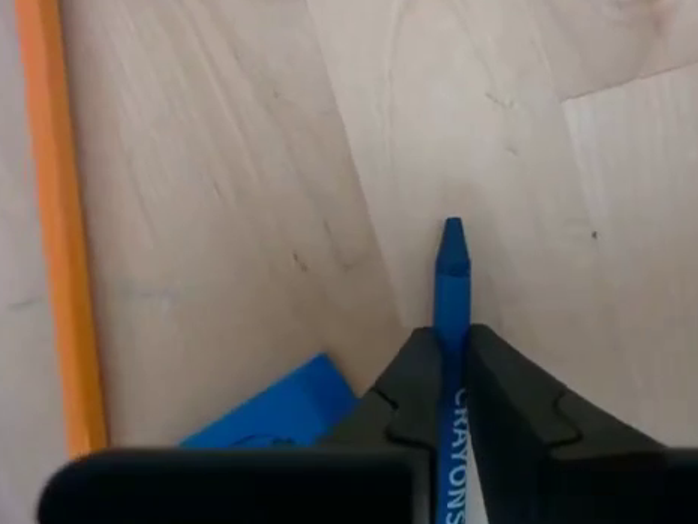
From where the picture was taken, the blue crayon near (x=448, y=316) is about 4.0 inches away.
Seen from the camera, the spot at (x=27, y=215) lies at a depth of 4.5 inches.
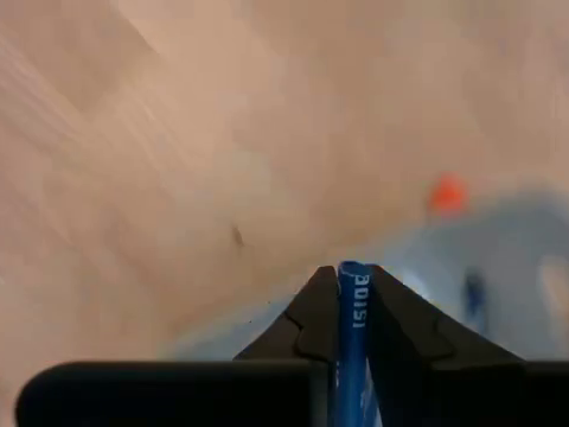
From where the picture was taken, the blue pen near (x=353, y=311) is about 3.5 inches away.
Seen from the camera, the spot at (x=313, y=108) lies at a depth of 8.1 inches.
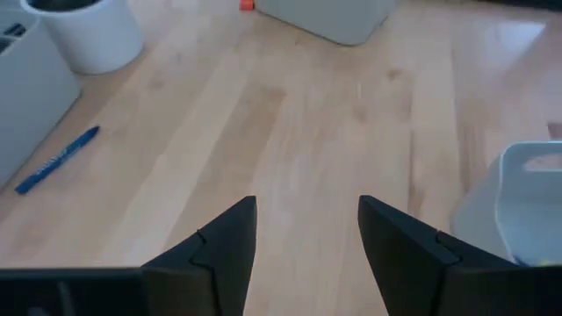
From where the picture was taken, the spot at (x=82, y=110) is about 11.9 inches away.
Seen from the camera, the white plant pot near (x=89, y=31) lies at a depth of 11.9 inches.
